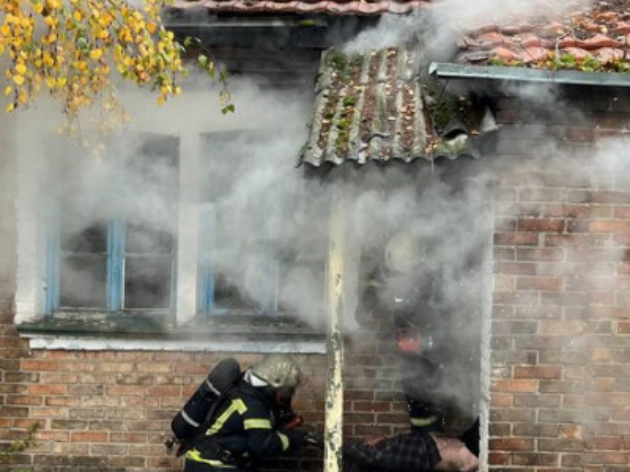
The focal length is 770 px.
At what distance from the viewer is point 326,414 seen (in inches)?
190

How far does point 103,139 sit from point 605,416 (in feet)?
13.1

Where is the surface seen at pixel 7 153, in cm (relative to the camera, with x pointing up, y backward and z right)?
(61, -591, -226)

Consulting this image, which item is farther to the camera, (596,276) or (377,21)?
(377,21)

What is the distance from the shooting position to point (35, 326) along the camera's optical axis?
589cm

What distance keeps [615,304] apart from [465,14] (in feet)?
6.88

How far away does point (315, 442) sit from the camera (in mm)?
5651

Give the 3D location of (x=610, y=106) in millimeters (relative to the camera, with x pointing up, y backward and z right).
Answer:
(769, -4440, 1748)

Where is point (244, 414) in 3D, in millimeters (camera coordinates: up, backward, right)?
(-1184, -5132, -455)

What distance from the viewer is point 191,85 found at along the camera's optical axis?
19.1 ft

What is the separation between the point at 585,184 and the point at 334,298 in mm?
1657

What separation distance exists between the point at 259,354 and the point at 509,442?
2105 mm

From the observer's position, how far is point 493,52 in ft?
14.2

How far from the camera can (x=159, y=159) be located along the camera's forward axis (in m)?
6.02

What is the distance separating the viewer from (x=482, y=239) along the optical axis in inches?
202

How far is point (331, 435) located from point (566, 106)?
2477 mm

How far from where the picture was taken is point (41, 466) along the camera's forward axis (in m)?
5.93

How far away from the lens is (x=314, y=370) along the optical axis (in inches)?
229

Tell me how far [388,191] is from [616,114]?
5.32ft

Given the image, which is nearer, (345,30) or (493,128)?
(493,128)

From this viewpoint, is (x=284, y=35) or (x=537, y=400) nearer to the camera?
(x=537, y=400)
